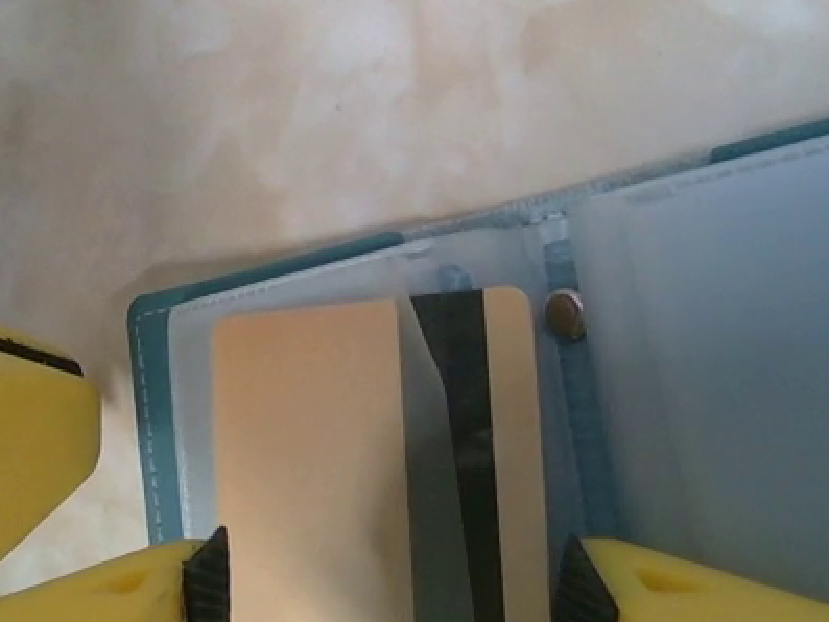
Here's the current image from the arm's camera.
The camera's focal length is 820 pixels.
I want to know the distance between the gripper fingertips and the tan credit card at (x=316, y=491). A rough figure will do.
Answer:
~1 inch
